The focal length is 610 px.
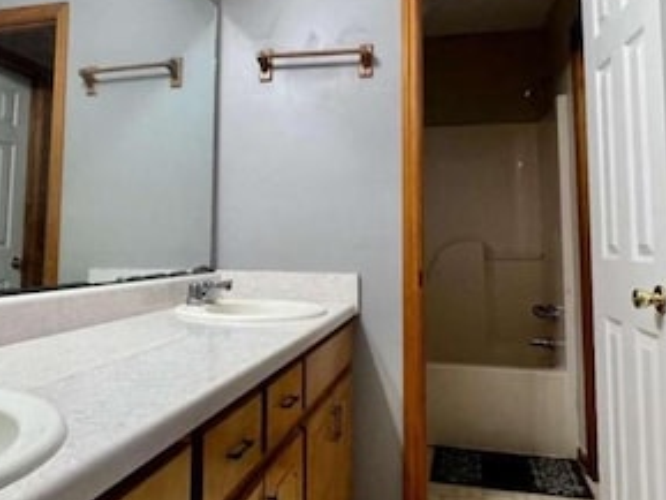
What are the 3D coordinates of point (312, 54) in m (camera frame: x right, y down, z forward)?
(-0.08, -0.72, 2.15)

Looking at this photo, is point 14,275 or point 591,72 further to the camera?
point 591,72

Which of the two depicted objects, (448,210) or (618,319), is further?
(448,210)

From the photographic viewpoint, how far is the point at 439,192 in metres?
3.90

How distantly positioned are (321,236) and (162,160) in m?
0.62

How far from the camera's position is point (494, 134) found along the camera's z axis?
383cm

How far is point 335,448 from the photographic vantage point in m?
1.87

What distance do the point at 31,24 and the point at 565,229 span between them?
2479mm

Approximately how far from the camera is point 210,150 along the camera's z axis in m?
2.24

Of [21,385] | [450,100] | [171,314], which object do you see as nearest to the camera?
[21,385]

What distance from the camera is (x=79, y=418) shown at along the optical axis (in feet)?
2.49

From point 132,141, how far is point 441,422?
209 centimetres

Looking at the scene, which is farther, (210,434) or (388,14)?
(388,14)

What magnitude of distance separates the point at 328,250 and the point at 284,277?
188 millimetres

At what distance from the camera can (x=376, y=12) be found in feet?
7.06

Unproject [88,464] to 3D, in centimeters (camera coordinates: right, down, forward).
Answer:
(-24, 21, 62)

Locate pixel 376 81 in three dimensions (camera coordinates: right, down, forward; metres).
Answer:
(0.15, -0.62, 2.15)

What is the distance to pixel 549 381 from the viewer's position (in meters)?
2.99

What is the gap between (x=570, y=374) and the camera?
2946 millimetres

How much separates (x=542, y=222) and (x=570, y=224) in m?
0.83

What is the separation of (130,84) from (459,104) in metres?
2.54

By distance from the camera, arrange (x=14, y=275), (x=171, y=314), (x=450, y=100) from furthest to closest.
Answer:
(x=450, y=100) > (x=171, y=314) > (x=14, y=275)

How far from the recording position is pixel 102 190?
5.51 feet
